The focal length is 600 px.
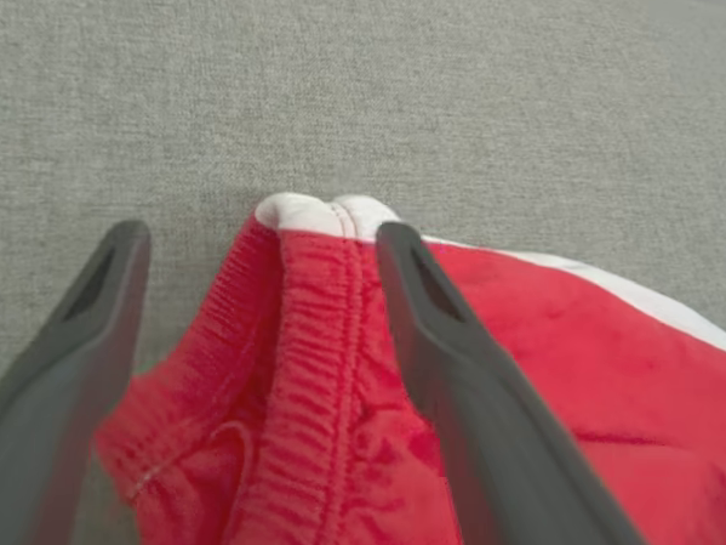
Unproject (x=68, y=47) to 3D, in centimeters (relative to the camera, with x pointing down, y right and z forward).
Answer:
(-6.3, -8.3, 15.3)

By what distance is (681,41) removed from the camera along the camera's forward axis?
26.9cm

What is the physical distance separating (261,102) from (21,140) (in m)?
0.07

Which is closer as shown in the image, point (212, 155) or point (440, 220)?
point (212, 155)

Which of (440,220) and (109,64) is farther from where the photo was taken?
(440,220)

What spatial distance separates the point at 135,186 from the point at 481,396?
0.12 meters

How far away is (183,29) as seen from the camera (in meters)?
0.17

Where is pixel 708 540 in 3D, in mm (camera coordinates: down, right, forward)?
(71, 92, 180)

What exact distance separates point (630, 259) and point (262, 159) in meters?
0.14

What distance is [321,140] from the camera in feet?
0.60

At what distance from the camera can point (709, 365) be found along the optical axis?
0.698 ft

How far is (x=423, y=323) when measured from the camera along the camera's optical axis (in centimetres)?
8.3

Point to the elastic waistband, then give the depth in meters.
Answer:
(296,362), 0.126 meters

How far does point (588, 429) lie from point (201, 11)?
16.9 cm

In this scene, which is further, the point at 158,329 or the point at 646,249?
the point at 646,249

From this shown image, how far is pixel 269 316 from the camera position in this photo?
0.471 feet

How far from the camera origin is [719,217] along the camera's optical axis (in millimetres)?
247

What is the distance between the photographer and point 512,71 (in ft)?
0.73
